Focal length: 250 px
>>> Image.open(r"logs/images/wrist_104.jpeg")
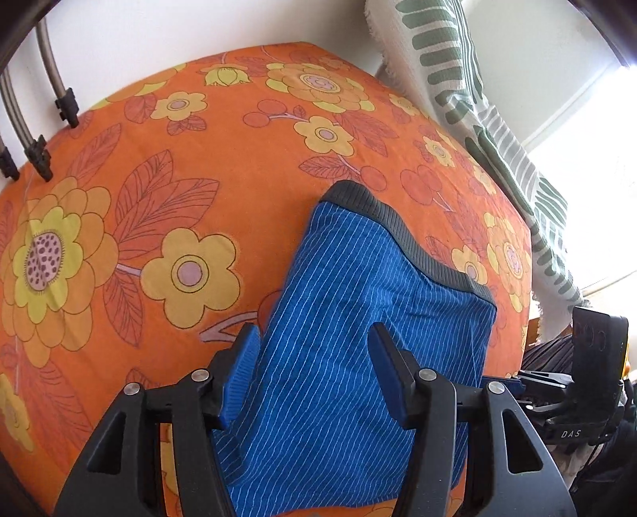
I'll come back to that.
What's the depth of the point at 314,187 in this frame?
0.211 m
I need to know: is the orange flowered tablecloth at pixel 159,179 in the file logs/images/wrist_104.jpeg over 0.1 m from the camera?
Yes
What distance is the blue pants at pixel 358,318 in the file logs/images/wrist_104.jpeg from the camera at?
0.152 m
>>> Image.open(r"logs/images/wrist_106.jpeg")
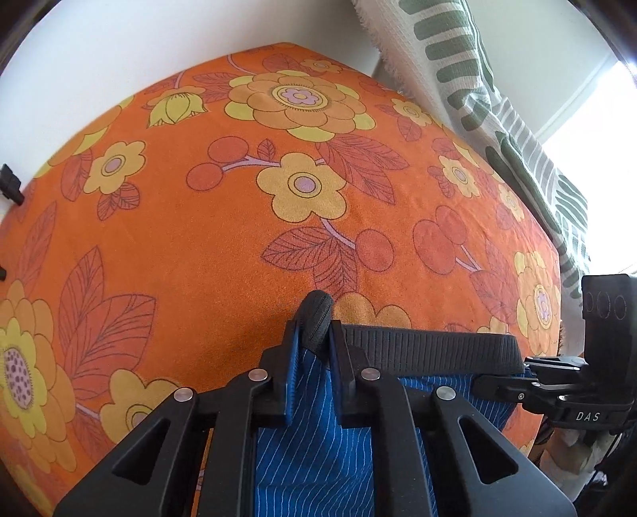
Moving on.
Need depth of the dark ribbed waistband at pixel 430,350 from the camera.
0.131 m
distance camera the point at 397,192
0.206 m
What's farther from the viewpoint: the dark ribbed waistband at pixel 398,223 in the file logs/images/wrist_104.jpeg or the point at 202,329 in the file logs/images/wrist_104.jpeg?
The dark ribbed waistband at pixel 398,223 in the file logs/images/wrist_104.jpeg
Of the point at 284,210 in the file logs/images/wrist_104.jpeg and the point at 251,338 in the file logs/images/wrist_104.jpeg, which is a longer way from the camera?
The point at 284,210 in the file logs/images/wrist_104.jpeg
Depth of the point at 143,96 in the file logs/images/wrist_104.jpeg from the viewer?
0.195 m
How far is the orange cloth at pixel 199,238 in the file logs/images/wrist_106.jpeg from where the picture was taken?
0.148 m
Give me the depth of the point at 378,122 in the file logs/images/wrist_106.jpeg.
0.249 m
